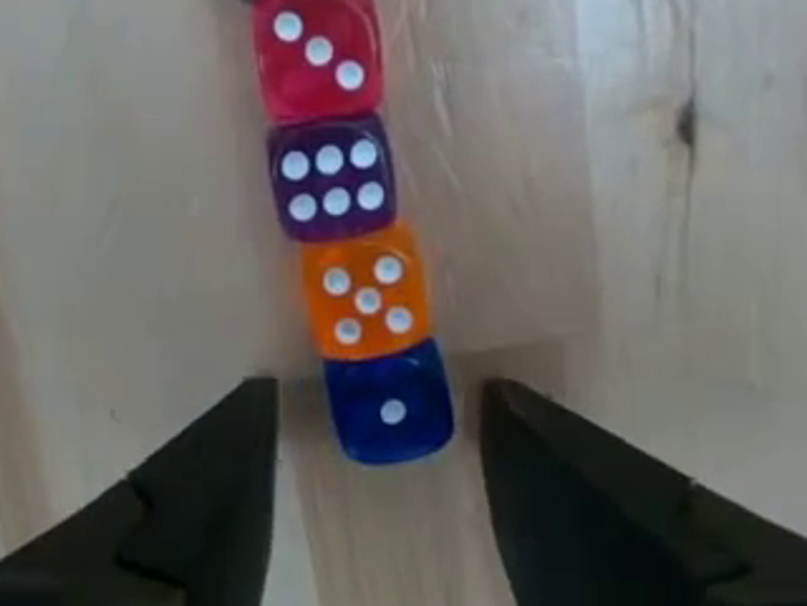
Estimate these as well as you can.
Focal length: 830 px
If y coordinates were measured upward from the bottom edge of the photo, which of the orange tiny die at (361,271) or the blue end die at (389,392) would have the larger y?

the orange tiny die

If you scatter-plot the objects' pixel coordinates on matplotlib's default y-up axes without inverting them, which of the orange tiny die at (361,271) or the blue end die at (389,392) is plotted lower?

the orange tiny die

